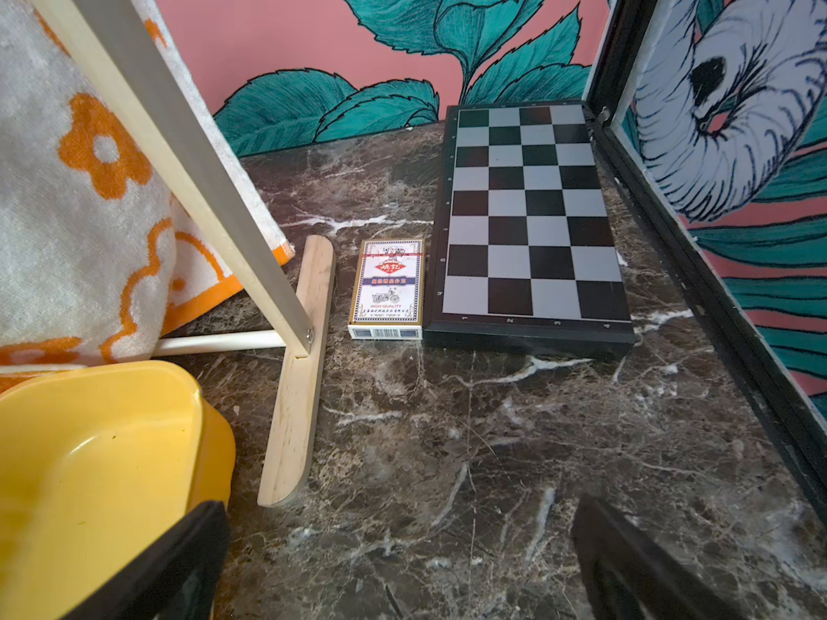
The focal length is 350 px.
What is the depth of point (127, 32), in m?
0.11
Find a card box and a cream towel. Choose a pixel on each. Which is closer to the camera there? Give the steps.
Card box: pixel (387, 288), depth ≈ 28.8 cm
Cream towel: pixel (10, 187), depth ≈ 16.2 cm
Compare the depths: 16.2 < 28.8
Closer: cream towel
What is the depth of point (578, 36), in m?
0.40
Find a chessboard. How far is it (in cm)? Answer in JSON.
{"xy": [532, 215], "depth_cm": 29.3}
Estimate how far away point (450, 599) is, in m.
0.20
